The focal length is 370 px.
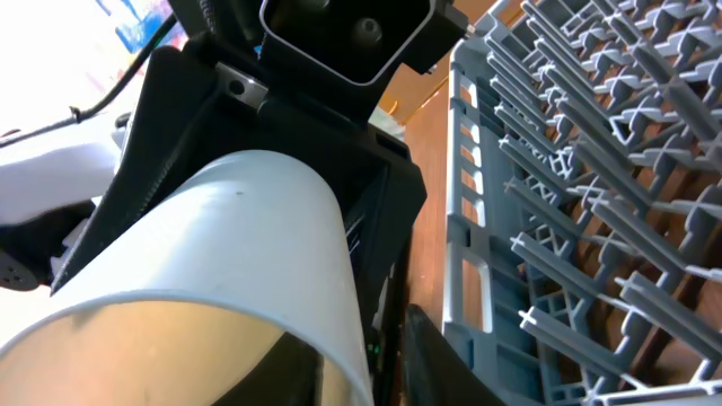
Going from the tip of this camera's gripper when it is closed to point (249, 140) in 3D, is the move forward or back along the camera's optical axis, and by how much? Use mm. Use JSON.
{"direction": "forward", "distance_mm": 35}

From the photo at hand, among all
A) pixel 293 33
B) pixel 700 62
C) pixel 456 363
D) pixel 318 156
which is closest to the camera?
pixel 456 363

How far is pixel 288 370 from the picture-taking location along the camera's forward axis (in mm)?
61

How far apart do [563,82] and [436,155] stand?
279 mm

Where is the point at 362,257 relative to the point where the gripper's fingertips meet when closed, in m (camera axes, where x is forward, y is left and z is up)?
(0.033, -0.002, 0.015)

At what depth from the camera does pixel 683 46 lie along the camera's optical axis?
0.947ft

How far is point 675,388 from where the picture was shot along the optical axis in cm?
18.5

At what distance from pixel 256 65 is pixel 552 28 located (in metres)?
0.376

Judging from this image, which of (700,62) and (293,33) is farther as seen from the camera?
(700,62)

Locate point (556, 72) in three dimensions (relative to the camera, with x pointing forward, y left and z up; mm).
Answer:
(345, -189, 122)

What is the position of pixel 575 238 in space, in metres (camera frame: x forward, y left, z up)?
(0.294, -0.176, -0.030)

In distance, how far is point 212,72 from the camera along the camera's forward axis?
11.9 cm

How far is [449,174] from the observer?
335 millimetres

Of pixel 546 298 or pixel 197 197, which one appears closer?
pixel 197 197

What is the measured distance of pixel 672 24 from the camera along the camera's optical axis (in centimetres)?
32.7

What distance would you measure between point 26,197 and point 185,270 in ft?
0.980

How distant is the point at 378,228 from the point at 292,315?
2.63 inches

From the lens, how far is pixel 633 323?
0.223 meters

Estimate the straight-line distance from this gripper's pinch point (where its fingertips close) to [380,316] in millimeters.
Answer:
373

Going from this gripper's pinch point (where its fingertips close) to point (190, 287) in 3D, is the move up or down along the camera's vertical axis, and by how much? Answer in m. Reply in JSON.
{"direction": "up", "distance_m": 0.019}

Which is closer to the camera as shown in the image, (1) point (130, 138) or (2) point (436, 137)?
(1) point (130, 138)

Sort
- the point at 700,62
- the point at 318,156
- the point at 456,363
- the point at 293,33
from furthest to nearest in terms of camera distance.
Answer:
the point at 700,62 → the point at 318,156 → the point at 293,33 → the point at 456,363

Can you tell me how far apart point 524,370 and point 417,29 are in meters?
0.246

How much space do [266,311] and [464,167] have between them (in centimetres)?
31.6

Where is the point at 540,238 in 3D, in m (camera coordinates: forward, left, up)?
(0.321, -0.161, -0.033)

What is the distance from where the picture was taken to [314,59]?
0.122m

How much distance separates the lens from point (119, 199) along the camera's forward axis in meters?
0.101
